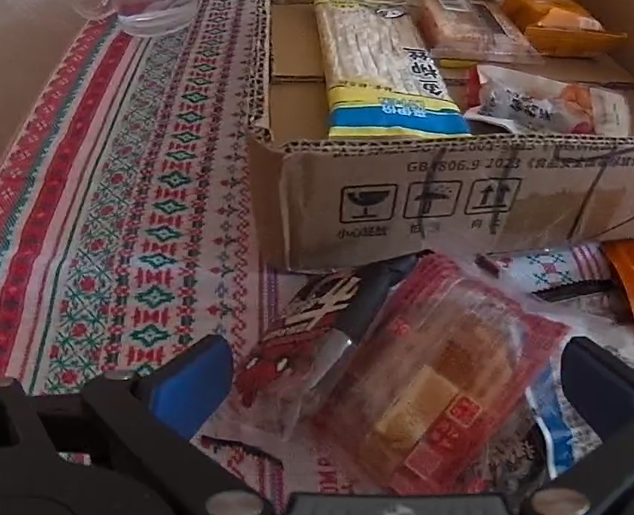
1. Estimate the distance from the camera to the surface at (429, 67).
289 mm
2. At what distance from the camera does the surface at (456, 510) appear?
59 mm
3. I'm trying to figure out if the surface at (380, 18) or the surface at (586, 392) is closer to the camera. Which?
the surface at (586, 392)
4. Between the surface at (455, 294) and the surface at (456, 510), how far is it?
124 mm
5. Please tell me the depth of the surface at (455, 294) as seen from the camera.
178 mm
